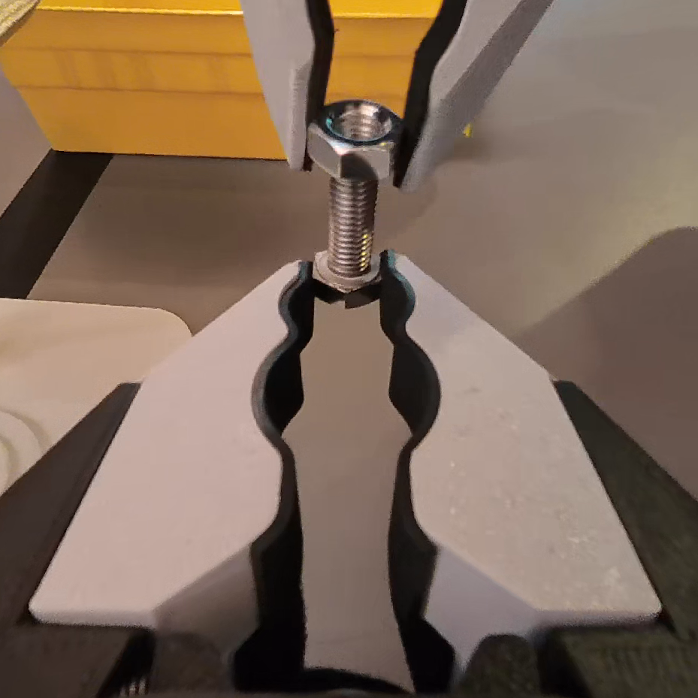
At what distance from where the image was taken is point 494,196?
1.241 ft

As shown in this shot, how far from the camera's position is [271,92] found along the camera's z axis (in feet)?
0.37

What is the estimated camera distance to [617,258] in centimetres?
34.2

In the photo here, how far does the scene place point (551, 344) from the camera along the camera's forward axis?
1.002 ft

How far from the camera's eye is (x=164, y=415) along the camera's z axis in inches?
3.49

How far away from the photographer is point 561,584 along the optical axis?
67 millimetres

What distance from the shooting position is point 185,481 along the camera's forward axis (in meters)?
0.08

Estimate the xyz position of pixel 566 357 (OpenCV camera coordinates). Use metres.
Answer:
(0.109, 0.002, 0.300)

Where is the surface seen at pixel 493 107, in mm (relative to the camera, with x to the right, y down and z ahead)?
(108, -182, 440)

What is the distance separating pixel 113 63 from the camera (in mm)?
348

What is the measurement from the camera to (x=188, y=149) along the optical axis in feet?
1.32
